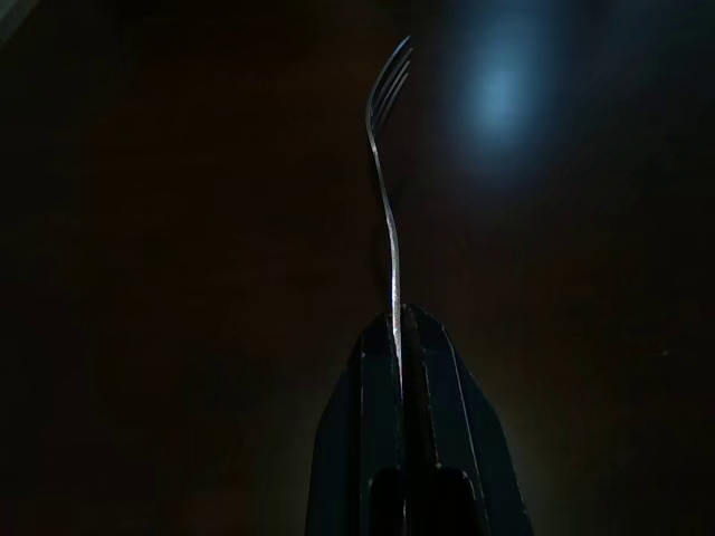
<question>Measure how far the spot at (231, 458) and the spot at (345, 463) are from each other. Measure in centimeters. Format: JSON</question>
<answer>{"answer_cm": 8.2}</answer>
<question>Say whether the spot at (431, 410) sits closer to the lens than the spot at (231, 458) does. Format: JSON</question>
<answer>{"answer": true}</answer>
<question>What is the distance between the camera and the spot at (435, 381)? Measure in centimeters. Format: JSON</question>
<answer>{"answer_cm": 7.8}</answer>
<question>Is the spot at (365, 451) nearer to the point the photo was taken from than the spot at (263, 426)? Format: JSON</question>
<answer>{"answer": true}</answer>
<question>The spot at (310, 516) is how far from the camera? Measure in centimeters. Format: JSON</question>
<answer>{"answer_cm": 6.2}</answer>
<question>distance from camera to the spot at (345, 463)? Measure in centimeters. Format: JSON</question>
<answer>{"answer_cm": 6.6}</answer>
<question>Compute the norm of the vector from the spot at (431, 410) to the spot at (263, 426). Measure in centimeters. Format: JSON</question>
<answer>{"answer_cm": 8.1}</answer>
